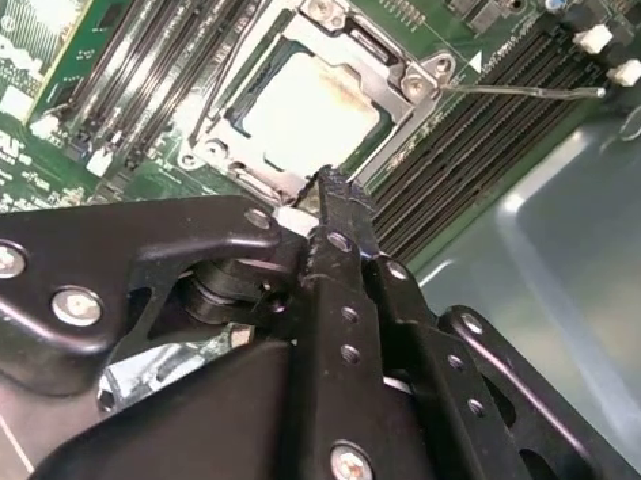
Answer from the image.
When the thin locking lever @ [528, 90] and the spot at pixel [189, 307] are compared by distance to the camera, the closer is the spot at pixel [189, 307].
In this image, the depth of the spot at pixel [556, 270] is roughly 202 millimeters.
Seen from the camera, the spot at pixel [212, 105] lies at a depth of 209 millimeters.
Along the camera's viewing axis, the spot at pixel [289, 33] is 193 millimeters out.
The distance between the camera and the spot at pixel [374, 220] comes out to 247 millimeters.
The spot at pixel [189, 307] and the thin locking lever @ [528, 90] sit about 165 millimeters from each other.
